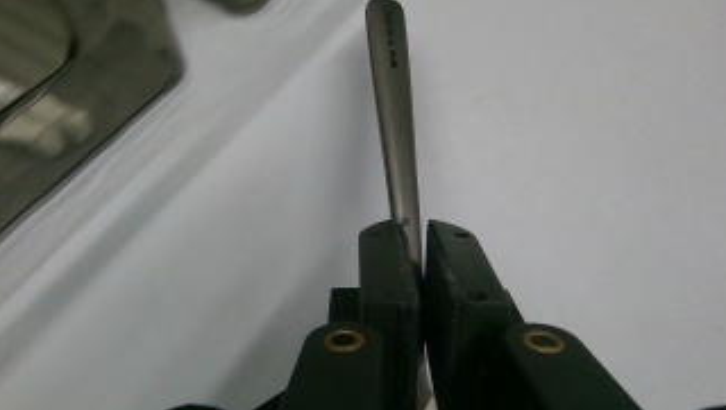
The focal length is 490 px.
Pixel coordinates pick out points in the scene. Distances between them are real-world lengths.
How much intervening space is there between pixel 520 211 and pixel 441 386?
88 mm

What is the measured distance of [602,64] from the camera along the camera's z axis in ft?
0.619

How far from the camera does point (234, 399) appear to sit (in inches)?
4.94

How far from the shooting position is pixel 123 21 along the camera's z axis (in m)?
0.148

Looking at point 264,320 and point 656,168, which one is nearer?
point 264,320

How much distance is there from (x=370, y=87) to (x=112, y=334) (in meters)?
0.115

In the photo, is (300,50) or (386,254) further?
(300,50)

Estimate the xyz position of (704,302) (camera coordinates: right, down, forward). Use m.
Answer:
(0.101, 0.029, 0.142)

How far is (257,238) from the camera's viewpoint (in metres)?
0.148

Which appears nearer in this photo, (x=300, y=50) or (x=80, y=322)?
(x=80, y=322)

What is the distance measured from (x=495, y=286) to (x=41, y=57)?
0.127 m

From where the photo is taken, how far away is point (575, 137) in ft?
0.562

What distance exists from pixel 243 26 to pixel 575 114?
0.128m

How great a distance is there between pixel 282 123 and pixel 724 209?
149 millimetres

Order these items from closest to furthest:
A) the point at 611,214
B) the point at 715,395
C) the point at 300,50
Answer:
the point at 715,395 < the point at 611,214 < the point at 300,50

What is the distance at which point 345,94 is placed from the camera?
17.8cm

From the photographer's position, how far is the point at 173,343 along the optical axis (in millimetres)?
133

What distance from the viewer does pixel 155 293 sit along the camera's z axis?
140mm

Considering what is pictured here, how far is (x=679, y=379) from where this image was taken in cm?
13.1

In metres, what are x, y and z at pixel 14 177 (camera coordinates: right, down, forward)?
(-0.097, -0.007, 0.138)

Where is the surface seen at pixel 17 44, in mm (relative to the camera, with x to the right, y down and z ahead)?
(-85, -39, 123)

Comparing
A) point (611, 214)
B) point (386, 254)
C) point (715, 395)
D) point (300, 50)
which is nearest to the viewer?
point (386, 254)

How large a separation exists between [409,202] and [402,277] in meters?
0.035
